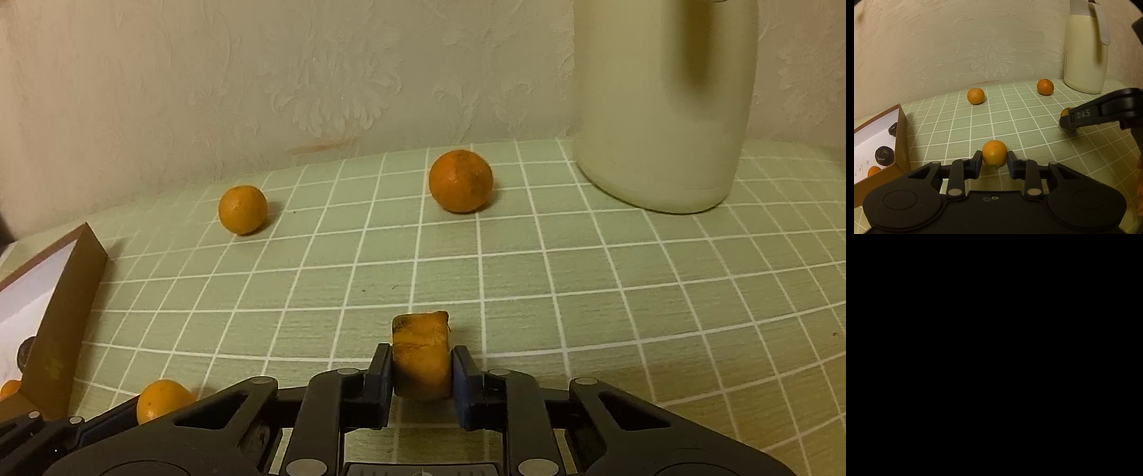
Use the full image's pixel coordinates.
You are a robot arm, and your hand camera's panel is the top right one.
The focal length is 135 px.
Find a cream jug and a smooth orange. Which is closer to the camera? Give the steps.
Cream jug: pixel (1087, 54), depth ≈ 24.1 cm
Smooth orange: pixel (994, 155), depth ≈ 14.3 cm
Comparison: 14.3 < 24.1
Answer: smooth orange
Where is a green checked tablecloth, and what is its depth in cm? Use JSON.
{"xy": [1034, 126], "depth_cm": 22.2}
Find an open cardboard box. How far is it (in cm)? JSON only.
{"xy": [901, 136], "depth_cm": 19.0}
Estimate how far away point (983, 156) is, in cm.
14.8
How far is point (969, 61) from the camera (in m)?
0.35
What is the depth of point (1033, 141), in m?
0.19
